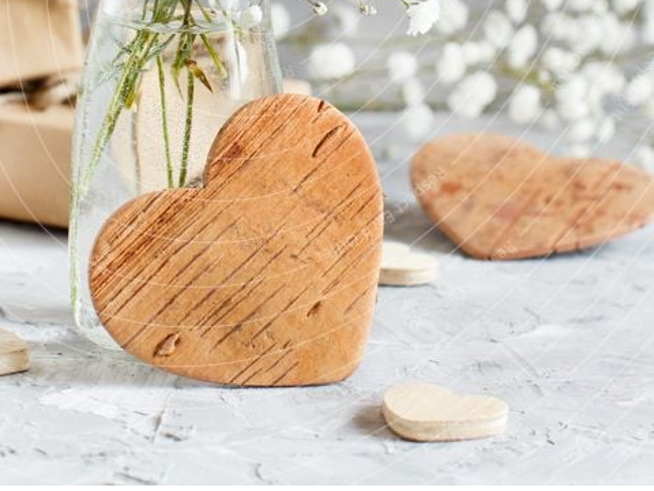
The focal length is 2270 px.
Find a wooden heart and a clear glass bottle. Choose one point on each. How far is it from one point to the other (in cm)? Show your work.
Wooden heart: at (251, 255), depth ≈ 55.2 cm
Clear glass bottle: at (164, 66), depth ≈ 56.3 cm
Offset across the image ≈ 5.1 cm
Depth offset = 56.3 - 55.2 = 1.1 cm
Straight-line distance = √(offset across the image² + depth offset²) = √(5.1² + 1.1²) = 5.2 cm
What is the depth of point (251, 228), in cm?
55.2
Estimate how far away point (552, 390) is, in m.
0.561
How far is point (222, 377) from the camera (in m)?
0.554
